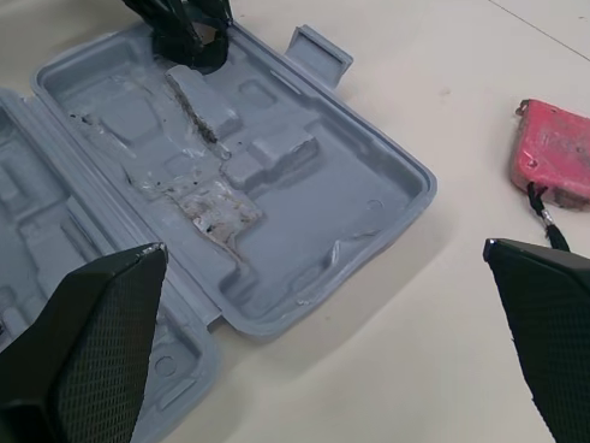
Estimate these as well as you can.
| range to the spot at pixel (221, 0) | 0.264 m |
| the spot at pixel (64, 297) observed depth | 0.072 m |
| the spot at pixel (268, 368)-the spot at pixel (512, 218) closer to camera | the spot at pixel (268, 368) |
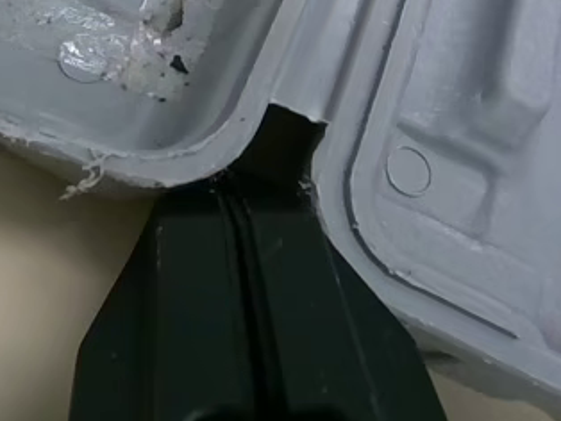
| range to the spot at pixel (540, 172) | 0.116 m |
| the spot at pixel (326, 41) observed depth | 0.093 m |
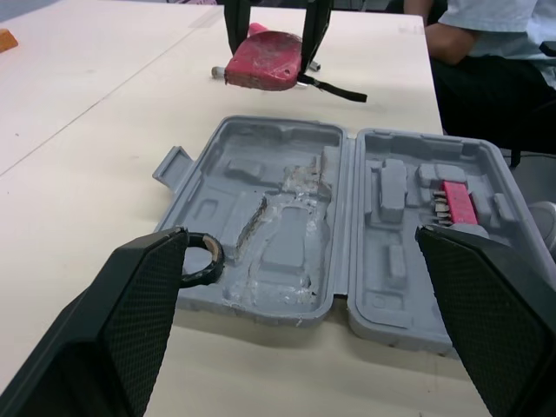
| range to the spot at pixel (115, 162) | 0.317 m |
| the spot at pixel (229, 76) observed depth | 0.274 m |
